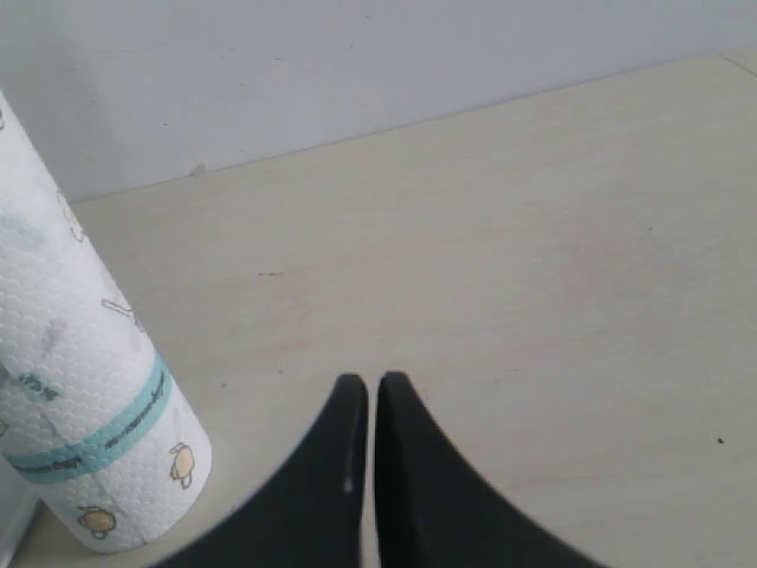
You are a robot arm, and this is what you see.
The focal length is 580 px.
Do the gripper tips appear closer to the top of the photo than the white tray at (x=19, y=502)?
yes
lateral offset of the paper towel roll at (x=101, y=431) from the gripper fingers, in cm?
12.4 cm to the left
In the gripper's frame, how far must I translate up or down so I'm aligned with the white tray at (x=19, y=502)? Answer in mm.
179 mm down
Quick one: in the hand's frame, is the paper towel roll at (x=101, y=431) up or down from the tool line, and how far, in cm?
9.6 cm down
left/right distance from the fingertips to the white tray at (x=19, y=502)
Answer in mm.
205 mm to the left
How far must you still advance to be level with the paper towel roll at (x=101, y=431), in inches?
4.9 in
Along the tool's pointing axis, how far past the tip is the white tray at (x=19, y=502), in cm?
17.1 cm
